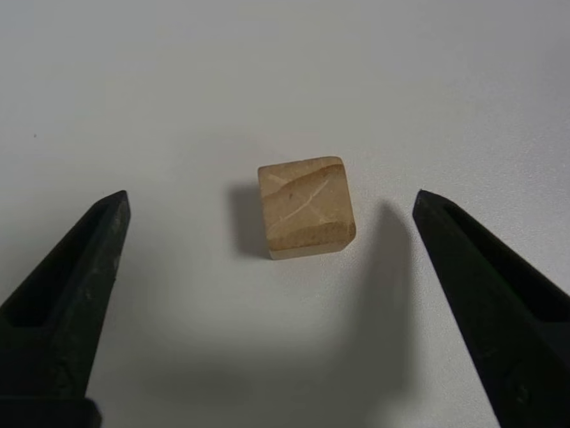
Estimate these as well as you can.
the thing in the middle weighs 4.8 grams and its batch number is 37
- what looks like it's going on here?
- lining up to grasp a small block
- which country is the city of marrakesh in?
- marrakesh is in morocco.
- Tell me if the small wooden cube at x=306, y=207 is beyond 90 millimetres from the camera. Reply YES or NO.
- YES
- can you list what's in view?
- a wooden cube, two dark gripper fingers, a pale surface
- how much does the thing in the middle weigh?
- it weighs 4.8 grams.
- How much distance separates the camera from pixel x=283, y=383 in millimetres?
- 133 millimetres
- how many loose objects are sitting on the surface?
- just one
